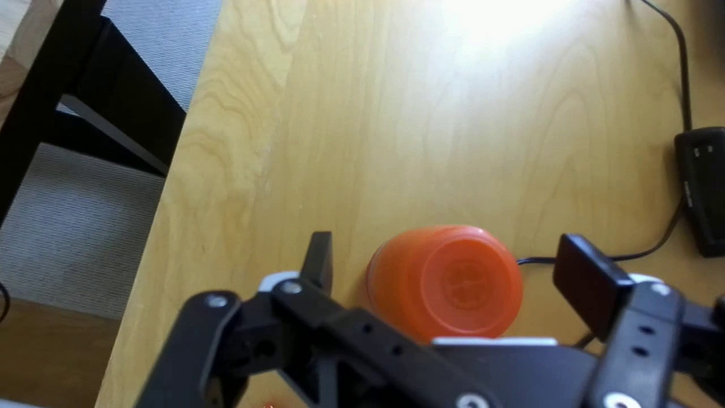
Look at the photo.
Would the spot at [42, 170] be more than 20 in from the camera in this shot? yes
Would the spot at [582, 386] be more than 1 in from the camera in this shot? yes
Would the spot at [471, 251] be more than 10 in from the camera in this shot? no
